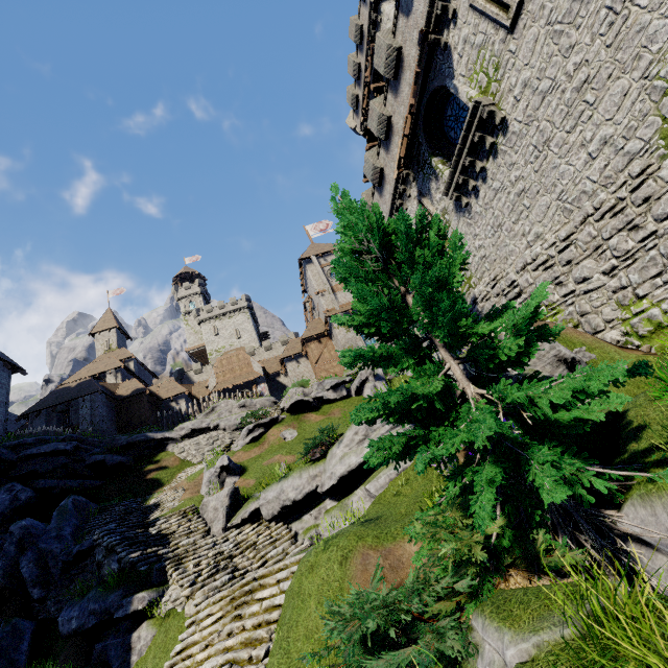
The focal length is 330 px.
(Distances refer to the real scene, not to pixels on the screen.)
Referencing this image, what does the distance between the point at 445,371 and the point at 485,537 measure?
243 cm

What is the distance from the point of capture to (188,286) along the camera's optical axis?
242 ft

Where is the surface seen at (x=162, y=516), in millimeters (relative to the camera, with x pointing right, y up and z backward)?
(-8345, -8853, -16234)

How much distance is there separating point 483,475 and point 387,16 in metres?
32.9

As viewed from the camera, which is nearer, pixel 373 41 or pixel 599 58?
pixel 599 58

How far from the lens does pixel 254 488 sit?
1538 cm

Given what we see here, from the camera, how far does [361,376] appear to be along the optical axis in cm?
2478

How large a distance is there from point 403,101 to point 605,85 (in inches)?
397

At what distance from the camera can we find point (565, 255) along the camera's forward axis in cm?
1105

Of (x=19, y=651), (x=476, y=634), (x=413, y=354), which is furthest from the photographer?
(x=19, y=651)

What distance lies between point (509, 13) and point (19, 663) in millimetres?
27337

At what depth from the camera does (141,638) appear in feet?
32.7

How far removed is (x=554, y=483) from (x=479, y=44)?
15.2m

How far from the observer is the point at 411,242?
6.32 m

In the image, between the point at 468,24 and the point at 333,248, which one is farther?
the point at 333,248

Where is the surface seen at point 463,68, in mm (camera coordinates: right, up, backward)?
(5116, 10457, -13148)

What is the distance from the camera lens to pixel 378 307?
564cm

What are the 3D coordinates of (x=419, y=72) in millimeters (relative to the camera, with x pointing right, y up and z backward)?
(3488, 10721, -13695)

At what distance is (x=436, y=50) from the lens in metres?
14.2

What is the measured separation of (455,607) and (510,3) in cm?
1569

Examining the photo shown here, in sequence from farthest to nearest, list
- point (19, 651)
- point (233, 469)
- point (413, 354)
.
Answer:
point (233, 469) > point (19, 651) > point (413, 354)

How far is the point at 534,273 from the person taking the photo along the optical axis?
1237cm
